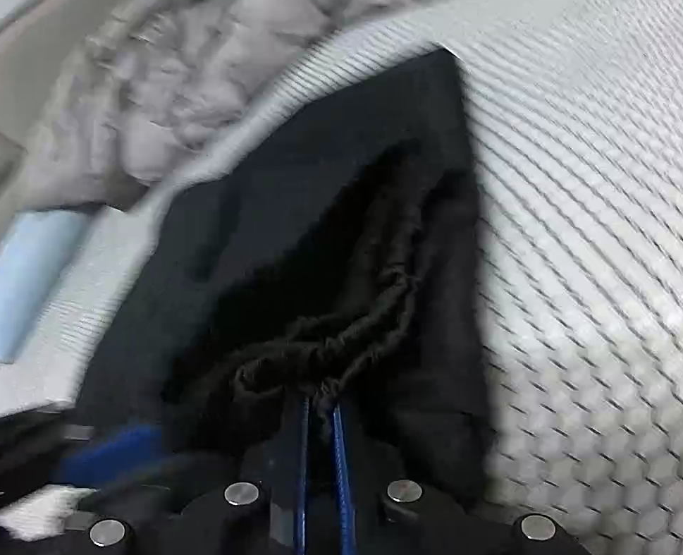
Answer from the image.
* **more remote of the spot at (140, 87) and the spot at (579, 359):** spot at (140, 87)
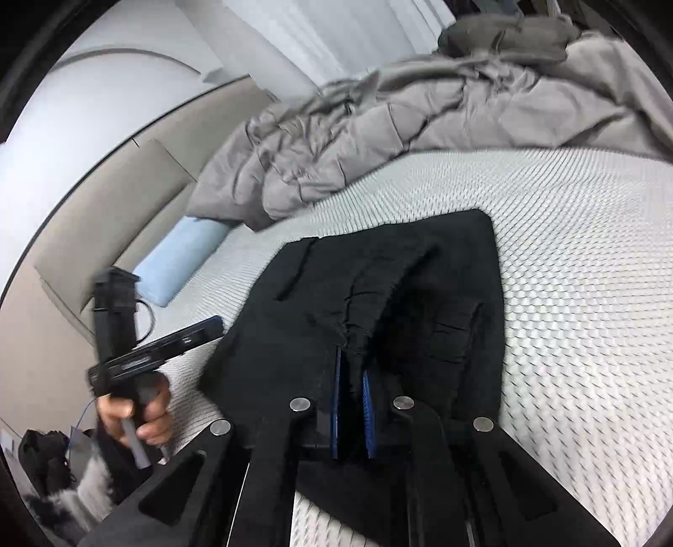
* **more remote of the spot at (350, 184) and the spot at (169, 136):** spot at (169, 136)
